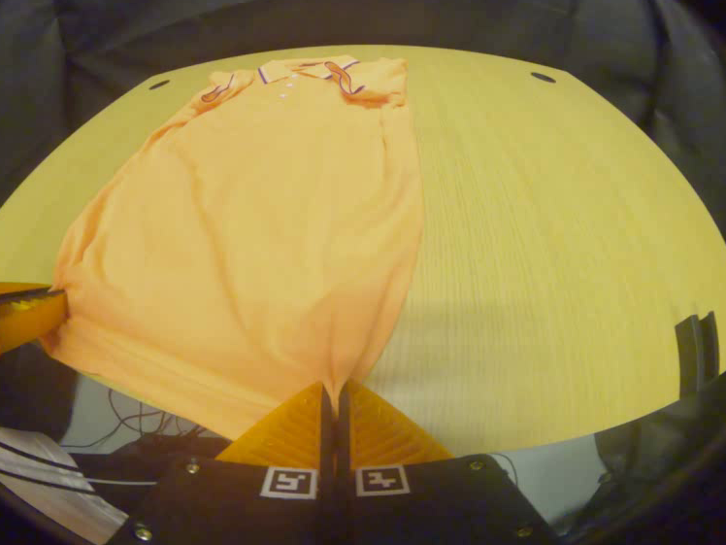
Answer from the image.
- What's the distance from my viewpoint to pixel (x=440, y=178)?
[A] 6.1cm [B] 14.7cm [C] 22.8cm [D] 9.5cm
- C
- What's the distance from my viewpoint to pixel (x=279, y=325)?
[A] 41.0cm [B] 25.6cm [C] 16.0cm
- C
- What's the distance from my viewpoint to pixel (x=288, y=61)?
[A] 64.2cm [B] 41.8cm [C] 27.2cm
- B
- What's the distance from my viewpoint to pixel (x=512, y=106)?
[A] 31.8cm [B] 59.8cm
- A
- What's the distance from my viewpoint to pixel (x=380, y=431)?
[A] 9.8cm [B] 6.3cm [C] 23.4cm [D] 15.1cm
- A
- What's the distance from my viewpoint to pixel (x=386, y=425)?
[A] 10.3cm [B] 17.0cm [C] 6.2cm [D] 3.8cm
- A
